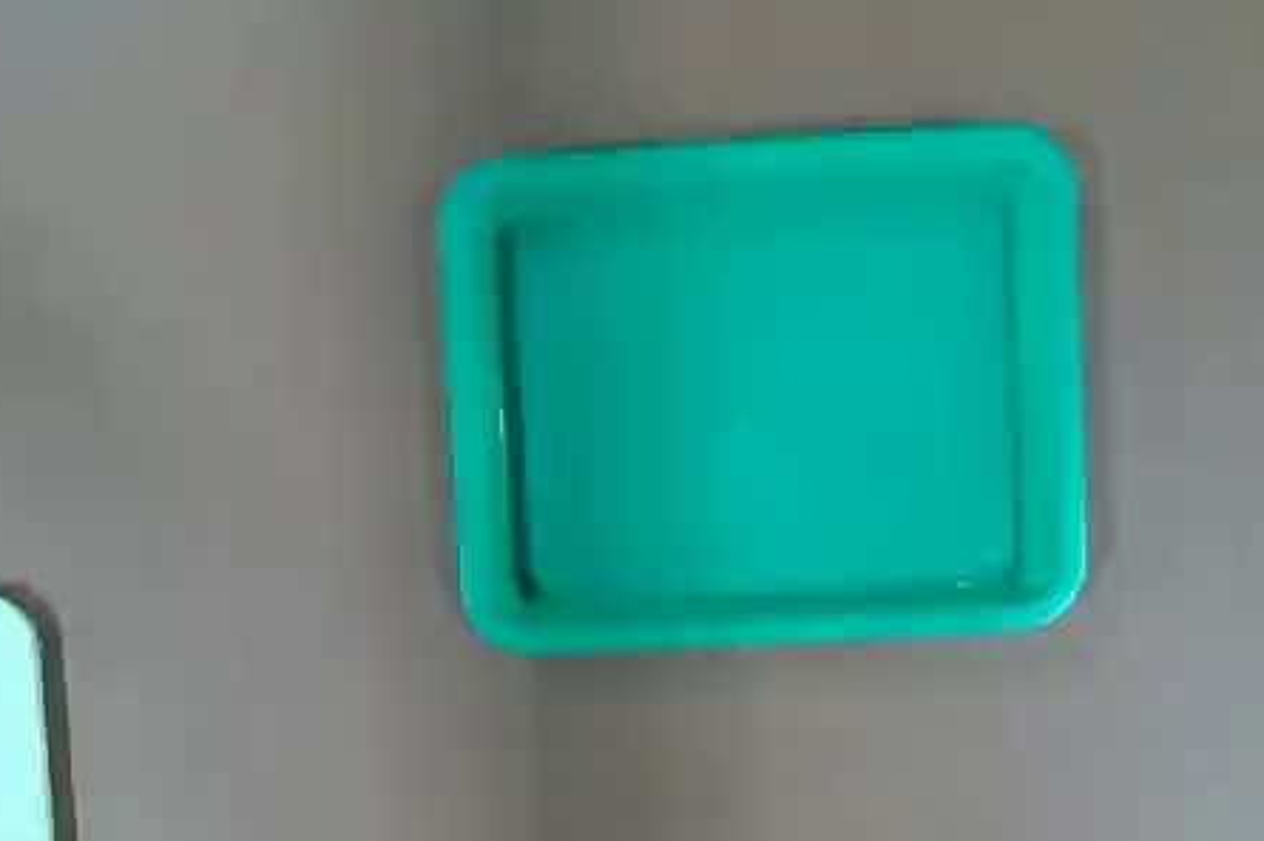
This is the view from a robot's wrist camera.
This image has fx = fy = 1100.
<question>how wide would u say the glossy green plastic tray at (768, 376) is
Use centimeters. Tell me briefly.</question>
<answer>Width-wise, the glossy green plastic tray at (768, 376) comes in at 33.6 centimeters.</answer>
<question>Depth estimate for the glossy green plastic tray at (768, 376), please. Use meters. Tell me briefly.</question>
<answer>The camera is separated from the glossy green plastic tray at (768, 376) by 0.607 meters.</answer>
